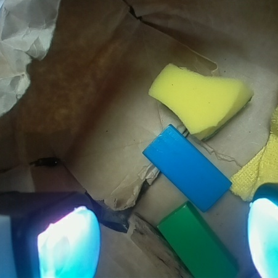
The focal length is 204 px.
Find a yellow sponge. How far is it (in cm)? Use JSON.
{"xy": [199, 100], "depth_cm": 12.8}
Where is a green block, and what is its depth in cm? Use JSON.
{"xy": [197, 241], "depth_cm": 14.4}
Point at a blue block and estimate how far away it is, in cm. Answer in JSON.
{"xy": [186, 168], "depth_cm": 14.2}
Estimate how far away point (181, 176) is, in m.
0.142
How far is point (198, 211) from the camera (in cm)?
15.6
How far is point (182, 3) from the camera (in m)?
0.141
